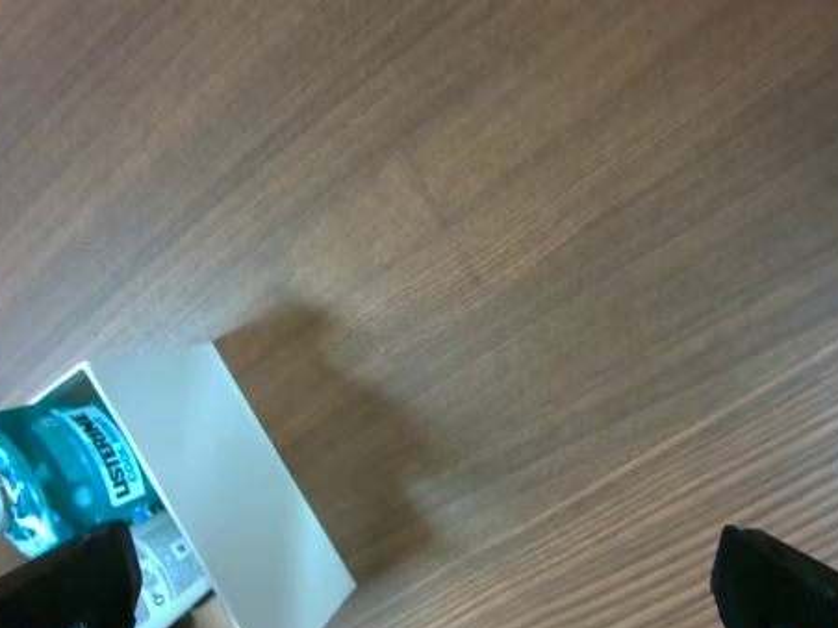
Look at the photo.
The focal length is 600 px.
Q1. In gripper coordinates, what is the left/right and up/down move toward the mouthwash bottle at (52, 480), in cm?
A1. left: 17.7 centimetres, down: 10.3 centimetres

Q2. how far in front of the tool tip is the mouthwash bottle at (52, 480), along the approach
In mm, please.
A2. 144 millimetres

